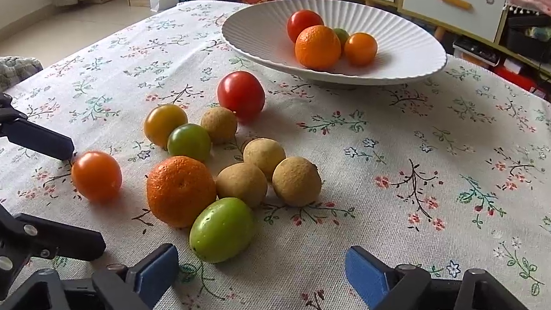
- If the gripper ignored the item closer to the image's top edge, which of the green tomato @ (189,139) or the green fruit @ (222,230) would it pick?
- The green fruit.
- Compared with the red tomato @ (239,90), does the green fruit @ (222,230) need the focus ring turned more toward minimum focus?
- Yes.
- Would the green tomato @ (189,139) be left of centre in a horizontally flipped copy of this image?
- No.
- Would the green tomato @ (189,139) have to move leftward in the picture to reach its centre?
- No.
